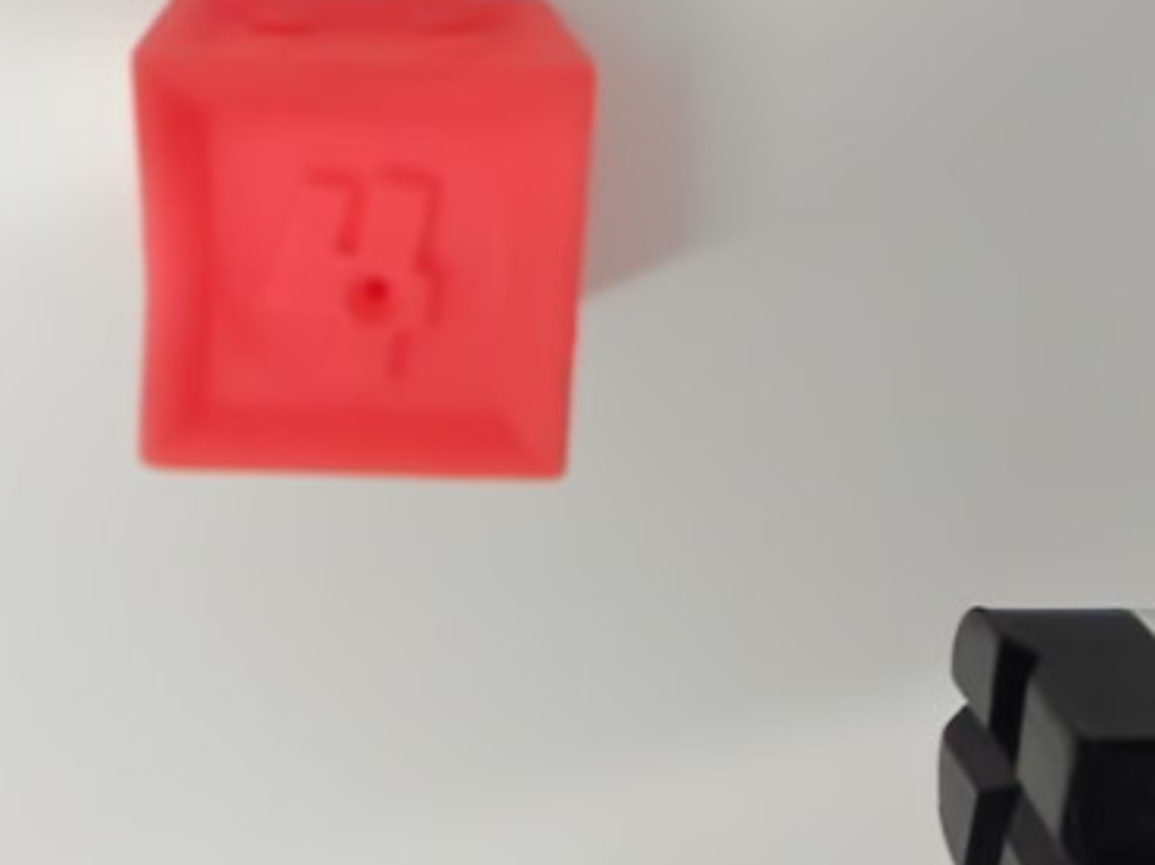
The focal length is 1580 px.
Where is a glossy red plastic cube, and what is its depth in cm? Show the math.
Location: (363, 154)
Edges: (145, 222), (582, 237)
Span in pixels = sqrt((582 - 145)^2 + (237 - 222)^2) = 437 px
Actual span ≈ 5.2 cm
Depth = focal length * actual span / span in pixels = 1580 * 5.2 / 437 = 18.8 cm
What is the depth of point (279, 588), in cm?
25.8
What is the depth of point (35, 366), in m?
0.248
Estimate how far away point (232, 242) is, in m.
0.191
